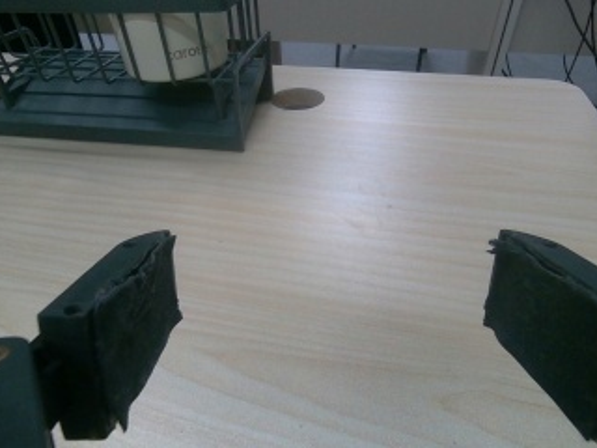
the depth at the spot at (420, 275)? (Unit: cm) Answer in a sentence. Along the camera's viewing axis, the spot at (420, 275) is 20.9 cm out.
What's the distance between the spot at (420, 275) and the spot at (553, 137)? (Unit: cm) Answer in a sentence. The estimated distance from the spot at (553, 137) to the spot at (420, 275) is 20.0 cm.
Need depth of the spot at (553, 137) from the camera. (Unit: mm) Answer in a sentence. The depth of the spot at (553, 137) is 319 mm.
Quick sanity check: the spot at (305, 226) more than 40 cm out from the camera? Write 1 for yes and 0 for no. 0
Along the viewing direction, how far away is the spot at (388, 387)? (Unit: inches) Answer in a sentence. The spot at (388, 387) appears at a camera distance of 6.4 in.
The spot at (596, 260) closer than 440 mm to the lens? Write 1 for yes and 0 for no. 1
